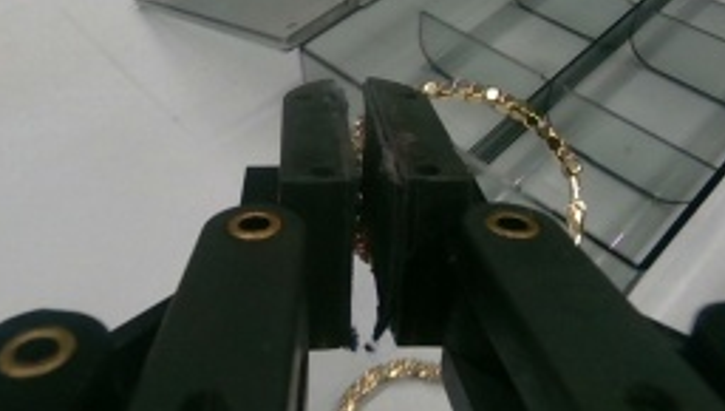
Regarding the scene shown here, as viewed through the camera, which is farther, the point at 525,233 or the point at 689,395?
the point at 525,233

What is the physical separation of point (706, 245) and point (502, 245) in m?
0.163

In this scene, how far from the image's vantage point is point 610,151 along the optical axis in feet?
0.752

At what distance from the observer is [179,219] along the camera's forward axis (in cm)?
21.2

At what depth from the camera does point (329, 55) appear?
8.47 inches

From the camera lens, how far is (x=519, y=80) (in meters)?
0.252

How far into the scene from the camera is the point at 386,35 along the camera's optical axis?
23.8 centimetres

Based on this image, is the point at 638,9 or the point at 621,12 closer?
the point at 638,9

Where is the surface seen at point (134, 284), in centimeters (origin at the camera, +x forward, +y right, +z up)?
(19.7, -7.5, -2.6)

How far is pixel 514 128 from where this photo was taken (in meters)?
0.233

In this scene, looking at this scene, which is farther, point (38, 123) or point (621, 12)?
point (621, 12)

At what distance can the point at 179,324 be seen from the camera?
60 millimetres

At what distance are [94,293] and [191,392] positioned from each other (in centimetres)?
16.1

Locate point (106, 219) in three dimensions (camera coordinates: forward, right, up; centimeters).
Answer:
(21.2, -9.1, -0.5)

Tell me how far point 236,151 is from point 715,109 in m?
0.185

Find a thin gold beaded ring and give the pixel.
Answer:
[522, 134]

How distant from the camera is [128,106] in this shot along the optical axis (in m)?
0.245

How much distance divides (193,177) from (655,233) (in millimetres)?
161
